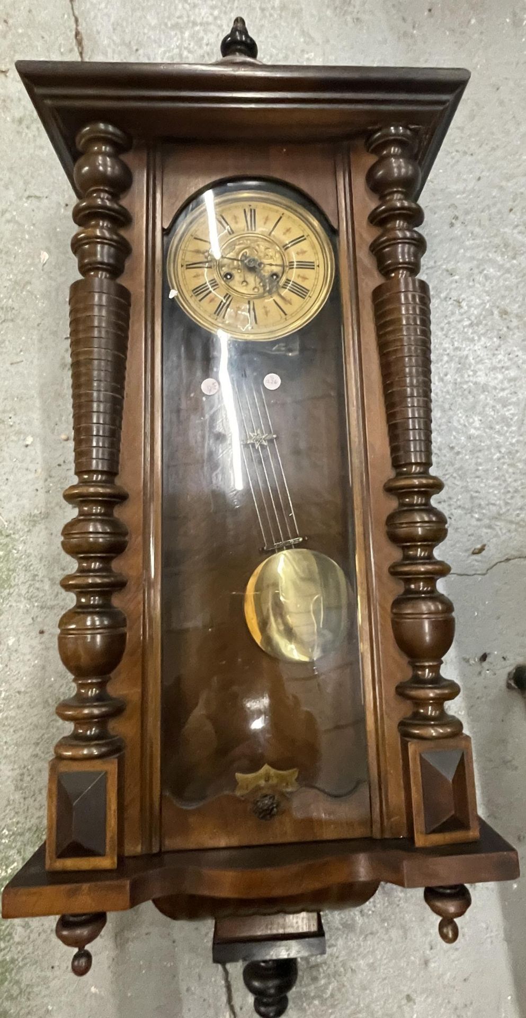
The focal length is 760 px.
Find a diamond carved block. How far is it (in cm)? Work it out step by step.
Pixel: (443, 791)
Opposite edges: (439, 740), (446, 843)
Size in pixels = √((446 - 439)² + (843 - 740)²) = 103 px
Physical size ≈ 9.9 cm
Depth = focal length × physical size / size in pixels = 760 × 9.9 / 103 = 73.0 cm
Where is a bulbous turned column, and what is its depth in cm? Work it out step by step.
Pixel: (95, 520)
Opposite edges: (82, 966), (101, 123)
Size in pixels = √((101 - 82)² + (966 - 123)²) = 843 px
Physical size ≈ 82.6 cm
Depth = focal length × physical size / size in pixels = 760 × 82.6 / 843 = 74.5 cm
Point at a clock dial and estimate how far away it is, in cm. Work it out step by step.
Pixel: (250, 265)
Opposite edges: (169, 253), (332, 275)
Size in pixels = √((332 - 169)² + (275 - 253)²) = 164 px
Physical size ≈ 18.2 cm
Depth = focal length × physical size / size in pixels = 760 × 18.2 / 164 = 84.3 cm
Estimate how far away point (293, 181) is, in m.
0.851
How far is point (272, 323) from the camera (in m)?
0.843
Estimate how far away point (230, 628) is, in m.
0.814
